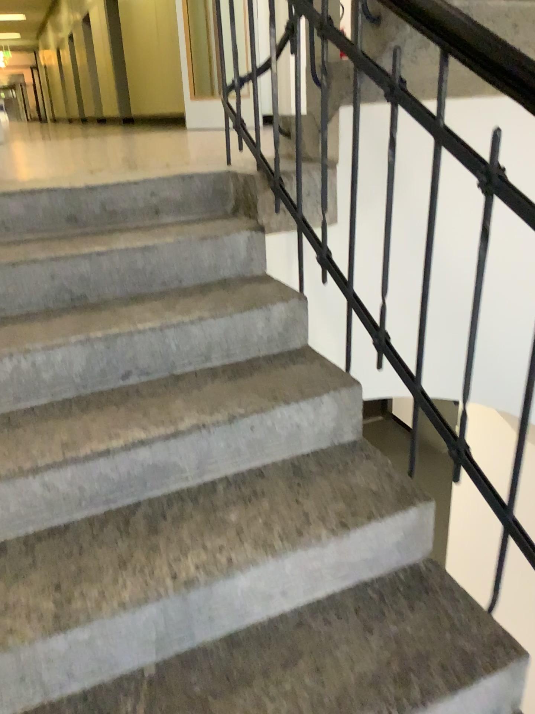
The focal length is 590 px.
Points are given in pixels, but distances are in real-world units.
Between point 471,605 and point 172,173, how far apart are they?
1.64 metres

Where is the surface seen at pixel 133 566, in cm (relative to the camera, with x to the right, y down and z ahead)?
(-26, 42, 115)

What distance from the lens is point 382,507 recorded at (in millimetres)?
1295

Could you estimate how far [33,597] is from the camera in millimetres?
1088

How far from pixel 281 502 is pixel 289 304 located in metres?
0.61

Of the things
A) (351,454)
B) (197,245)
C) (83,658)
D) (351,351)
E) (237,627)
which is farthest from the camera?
(351,351)

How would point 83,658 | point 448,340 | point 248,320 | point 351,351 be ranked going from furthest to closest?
point 448,340, point 351,351, point 248,320, point 83,658

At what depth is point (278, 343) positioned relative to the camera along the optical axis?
1.70 metres

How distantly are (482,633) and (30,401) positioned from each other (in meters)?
1.13

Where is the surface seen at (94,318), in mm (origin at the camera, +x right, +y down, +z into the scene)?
(-475, -86, 1635)

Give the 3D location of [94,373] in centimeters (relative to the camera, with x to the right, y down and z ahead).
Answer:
(-44, 6, 150)

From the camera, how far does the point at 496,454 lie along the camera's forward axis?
3.86m

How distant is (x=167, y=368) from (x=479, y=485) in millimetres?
824

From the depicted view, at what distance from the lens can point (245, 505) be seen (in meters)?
1.33

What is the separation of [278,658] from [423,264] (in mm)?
839

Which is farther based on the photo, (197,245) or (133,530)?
(197,245)

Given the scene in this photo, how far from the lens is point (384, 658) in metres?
1.12

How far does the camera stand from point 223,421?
1.38m

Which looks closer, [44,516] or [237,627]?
[237,627]

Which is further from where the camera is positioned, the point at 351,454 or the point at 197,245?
the point at 197,245

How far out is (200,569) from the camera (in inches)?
45.0

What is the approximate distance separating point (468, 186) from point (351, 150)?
65cm

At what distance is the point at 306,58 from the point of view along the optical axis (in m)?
1.78
